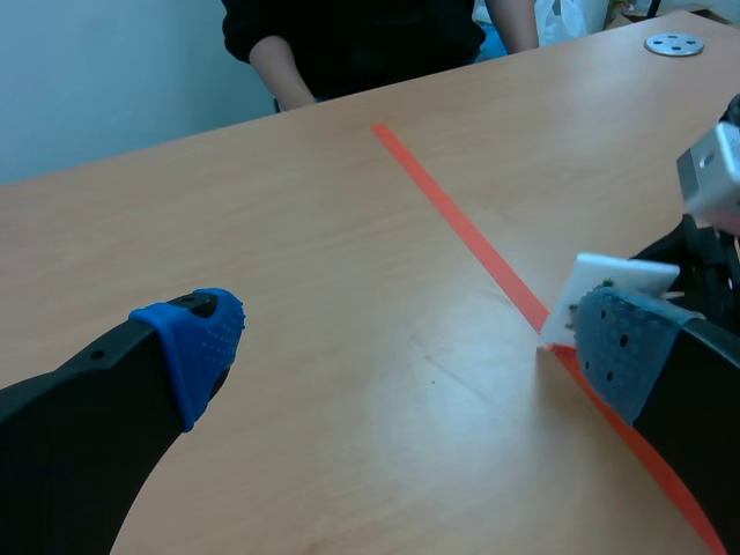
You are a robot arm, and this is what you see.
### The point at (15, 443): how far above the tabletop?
~23.1 cm

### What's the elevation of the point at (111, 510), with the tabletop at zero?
~20.7 cm

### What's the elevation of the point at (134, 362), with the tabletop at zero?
~22.0 cm

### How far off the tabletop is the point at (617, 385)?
~19.4 cm

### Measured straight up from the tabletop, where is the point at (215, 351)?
~20.1 cm

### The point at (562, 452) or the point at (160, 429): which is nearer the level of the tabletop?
the point at (562, 452)

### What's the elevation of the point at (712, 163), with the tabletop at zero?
~15.9 cm

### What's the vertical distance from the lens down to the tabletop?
~28.6 cm

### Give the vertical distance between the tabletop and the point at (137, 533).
~0.0 cm

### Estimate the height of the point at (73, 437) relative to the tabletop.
~22.3 cm

